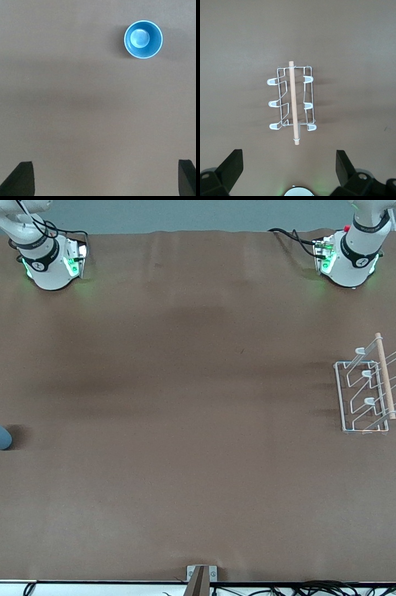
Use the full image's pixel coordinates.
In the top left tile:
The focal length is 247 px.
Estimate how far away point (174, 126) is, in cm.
64.7
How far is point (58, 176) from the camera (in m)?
0.678
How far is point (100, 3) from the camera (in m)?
0.595
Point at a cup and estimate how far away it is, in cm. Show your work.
Position in the image: (142, 39)
Endpoints: (143, 20), (143, 58)
Apparent size = 58 − 20 = 38 px
Physical size ≈ 8.5 cm
Distance = focal length × physical size ÷ apparent size = 247 × 8.5 ÷ 38 = 55.2 cm
